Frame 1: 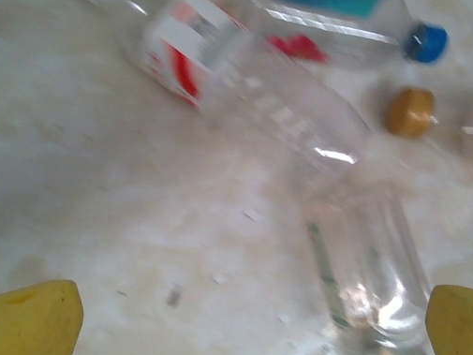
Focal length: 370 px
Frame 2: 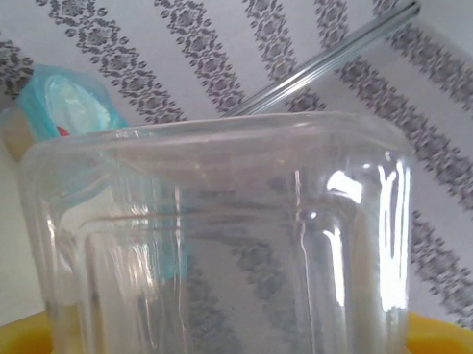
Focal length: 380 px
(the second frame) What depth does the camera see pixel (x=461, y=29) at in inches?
about 30.0in
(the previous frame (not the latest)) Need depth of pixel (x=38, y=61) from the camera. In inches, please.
about 10.8in
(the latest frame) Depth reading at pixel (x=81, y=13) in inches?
about 21.3in
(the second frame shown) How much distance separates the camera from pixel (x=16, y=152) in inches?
about 12.1in
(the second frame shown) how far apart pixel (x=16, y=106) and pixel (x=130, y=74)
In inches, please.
about 13.9in
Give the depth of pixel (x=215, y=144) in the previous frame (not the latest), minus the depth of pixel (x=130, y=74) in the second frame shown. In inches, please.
-14.9in
